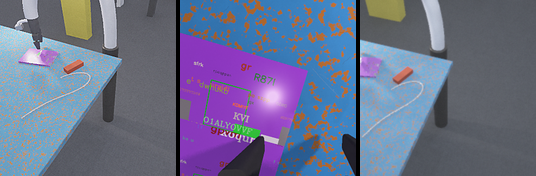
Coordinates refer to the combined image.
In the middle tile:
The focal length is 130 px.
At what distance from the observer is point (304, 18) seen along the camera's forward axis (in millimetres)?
116

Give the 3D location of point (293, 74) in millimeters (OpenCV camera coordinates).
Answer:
(25, -13, 119)

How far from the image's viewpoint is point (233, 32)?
0.133 metres

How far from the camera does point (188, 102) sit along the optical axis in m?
0.146

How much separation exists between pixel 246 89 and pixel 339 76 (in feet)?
0.312

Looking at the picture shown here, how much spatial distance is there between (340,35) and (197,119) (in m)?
0.168

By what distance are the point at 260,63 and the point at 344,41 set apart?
0.085 m

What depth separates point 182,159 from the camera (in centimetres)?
16.1

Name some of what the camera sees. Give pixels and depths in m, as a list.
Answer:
- book (225,110): 0.140 m

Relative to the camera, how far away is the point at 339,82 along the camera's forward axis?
4.70 inches

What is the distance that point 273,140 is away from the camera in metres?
0.136

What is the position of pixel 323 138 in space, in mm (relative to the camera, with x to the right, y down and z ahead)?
(63, 58, 134)

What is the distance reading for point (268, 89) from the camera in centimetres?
12.6

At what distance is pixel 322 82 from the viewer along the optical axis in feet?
0.404

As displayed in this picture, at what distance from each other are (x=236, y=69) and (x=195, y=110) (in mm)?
60
